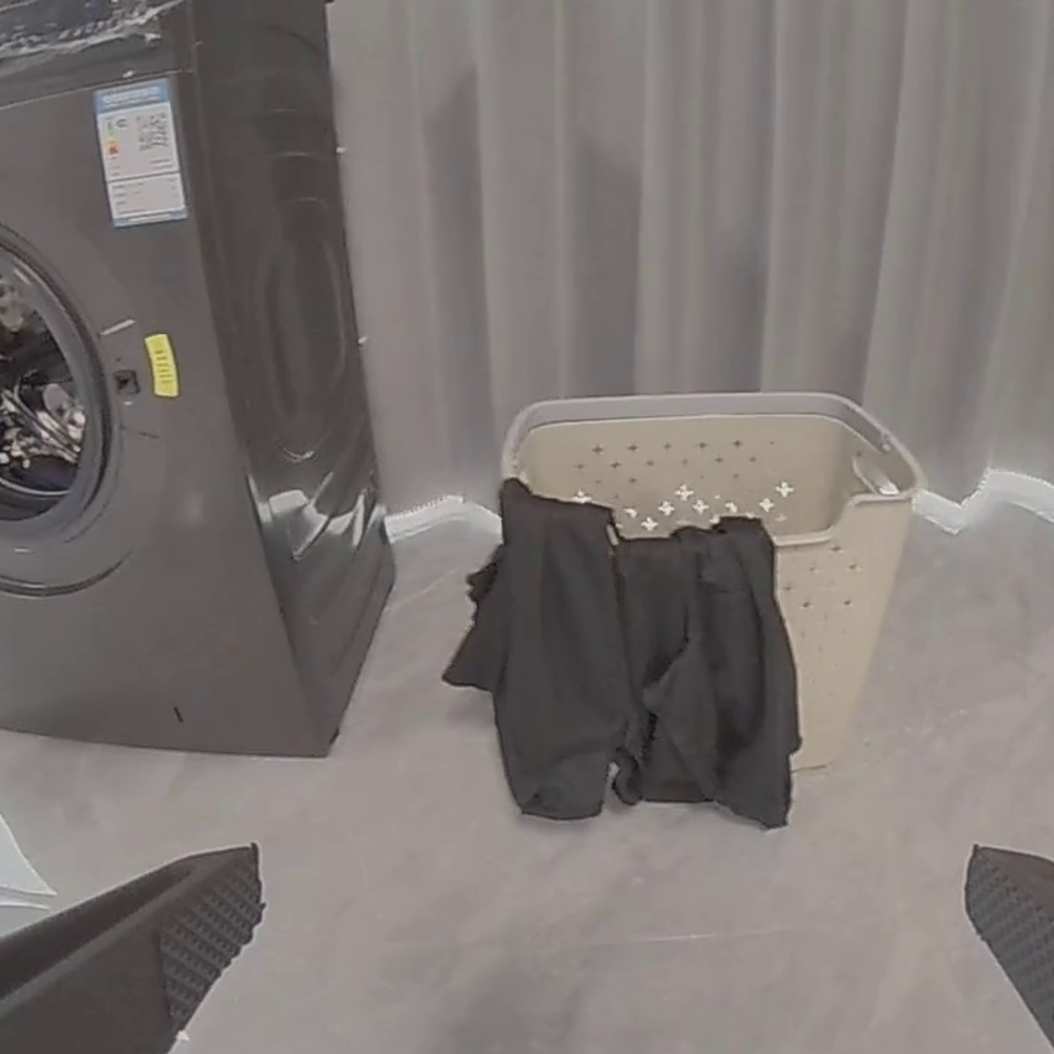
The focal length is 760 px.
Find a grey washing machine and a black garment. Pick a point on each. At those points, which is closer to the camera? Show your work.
Grey washing machine: pixel (40, 361), depth ~ 90.7 cm
Black garment: pixel (636, 666), depth ~ 65.2 cm
Compare the depths: 65.2 < 90.7
Answer: black garment
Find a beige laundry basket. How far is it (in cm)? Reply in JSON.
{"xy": [821, 471], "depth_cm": 86.5}
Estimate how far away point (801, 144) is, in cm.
101.6
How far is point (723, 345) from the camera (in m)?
1.18
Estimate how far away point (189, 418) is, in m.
0.61
